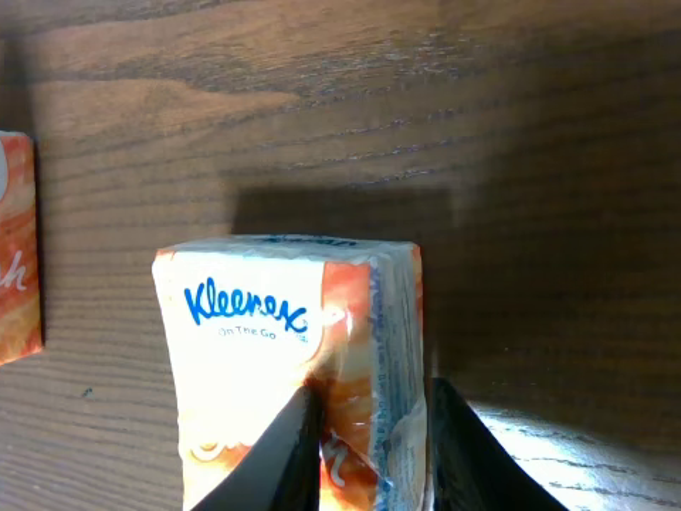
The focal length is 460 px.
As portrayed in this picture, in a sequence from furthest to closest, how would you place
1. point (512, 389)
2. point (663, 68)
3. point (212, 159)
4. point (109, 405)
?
point (109, 405) → point (212, 159) → point (512, 389) → point (663, 68)

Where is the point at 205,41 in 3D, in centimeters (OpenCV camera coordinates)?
(-3.3, -5.3, 11.4)

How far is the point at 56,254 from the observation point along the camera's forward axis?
0.503ft

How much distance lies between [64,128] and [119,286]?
0.050m

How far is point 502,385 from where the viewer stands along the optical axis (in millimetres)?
96

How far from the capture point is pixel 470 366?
0.099 metres

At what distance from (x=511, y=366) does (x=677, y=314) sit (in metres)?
0.032

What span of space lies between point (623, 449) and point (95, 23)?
0.165 meters

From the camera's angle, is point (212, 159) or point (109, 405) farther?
point (109, 405)

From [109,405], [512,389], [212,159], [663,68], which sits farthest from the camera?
[109,405]

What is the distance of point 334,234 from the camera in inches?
4.24

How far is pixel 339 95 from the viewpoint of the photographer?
10.1 cm

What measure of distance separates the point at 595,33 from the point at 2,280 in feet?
0.557

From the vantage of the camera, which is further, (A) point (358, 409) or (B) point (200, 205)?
(B) point (200, 205)

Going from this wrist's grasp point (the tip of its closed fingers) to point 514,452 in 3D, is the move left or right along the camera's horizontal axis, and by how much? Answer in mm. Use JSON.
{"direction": "right", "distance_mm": 33}

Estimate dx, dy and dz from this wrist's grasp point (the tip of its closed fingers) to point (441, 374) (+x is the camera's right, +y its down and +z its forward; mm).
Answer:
(18, -8, 7)

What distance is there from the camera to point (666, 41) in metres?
0.074

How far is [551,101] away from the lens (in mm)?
83

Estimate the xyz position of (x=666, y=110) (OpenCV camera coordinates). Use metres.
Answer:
(0.056, -0.025, 0.076)

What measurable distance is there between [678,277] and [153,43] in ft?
0.430

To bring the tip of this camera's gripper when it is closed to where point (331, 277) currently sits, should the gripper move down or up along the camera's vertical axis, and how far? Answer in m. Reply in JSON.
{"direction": "up", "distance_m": 0.031}

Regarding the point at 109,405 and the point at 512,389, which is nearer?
the point at 512,389

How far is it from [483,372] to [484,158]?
0.045 metres

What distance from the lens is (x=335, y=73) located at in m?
0.101

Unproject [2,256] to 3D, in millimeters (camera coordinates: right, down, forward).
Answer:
(-103, 0, 144)

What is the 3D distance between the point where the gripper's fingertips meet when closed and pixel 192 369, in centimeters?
3.8

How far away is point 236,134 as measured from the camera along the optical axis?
4.53 inches
